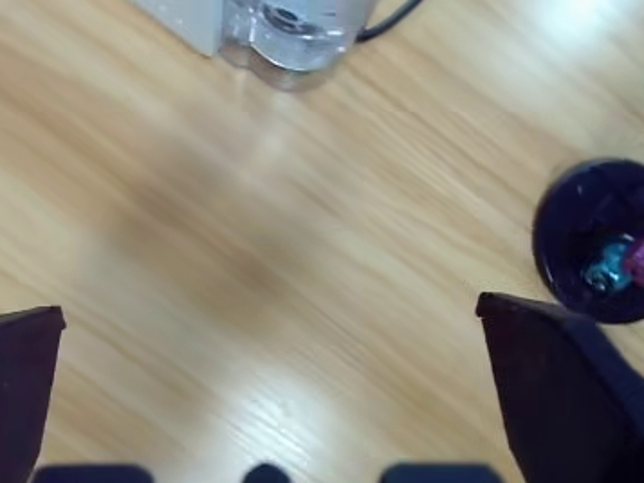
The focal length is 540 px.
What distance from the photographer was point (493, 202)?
1.238ft

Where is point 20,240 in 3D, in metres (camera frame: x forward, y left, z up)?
(0.310, 0.180, 0.002)

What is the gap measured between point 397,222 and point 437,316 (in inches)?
2.59

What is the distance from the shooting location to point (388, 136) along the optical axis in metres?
0.371

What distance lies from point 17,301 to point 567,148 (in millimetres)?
369

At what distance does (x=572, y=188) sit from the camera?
1.250ft

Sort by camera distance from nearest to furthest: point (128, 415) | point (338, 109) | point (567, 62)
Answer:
1. point (128, 415)
2. point (338, 109)
3. point (567, 62)

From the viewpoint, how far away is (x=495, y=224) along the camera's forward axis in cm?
37.5

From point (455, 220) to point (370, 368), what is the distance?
112 millimetres

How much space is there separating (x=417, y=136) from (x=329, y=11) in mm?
115

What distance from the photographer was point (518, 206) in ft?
1.248

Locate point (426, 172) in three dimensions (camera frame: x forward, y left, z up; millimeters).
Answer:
(372, -67, 43)

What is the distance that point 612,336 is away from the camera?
1.235ft

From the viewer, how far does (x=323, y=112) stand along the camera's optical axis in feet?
1.199

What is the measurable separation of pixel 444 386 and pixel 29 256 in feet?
0.889

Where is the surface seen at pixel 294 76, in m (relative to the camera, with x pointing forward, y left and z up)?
(0.352, 0.018, 0.099)

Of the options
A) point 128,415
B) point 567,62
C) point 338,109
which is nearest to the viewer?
point 128,415

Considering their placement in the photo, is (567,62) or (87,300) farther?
(567,62)

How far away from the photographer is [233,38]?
33.5cm

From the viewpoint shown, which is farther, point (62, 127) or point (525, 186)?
point (525, 186)

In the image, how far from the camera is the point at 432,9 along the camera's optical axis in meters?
0.394

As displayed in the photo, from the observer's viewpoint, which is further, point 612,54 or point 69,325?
point 612,54

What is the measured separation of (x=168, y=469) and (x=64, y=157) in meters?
0.201
